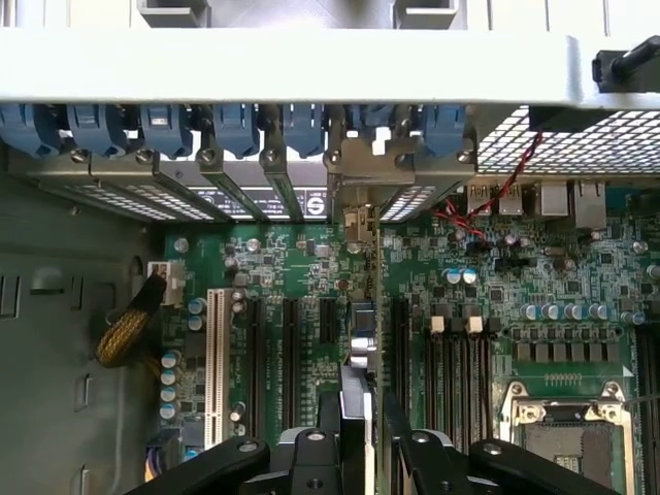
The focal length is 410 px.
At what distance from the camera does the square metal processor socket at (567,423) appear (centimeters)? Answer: about 22.7cm
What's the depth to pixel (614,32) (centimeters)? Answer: about 27.3cm
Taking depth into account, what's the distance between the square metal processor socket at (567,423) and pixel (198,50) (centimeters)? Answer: about 25.7cm
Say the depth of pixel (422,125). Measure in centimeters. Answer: about 12.1cm
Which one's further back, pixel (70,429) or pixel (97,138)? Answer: pixel (70,429)
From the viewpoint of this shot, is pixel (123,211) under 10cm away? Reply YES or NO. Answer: NO
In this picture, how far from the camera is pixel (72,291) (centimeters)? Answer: about 16.3cm
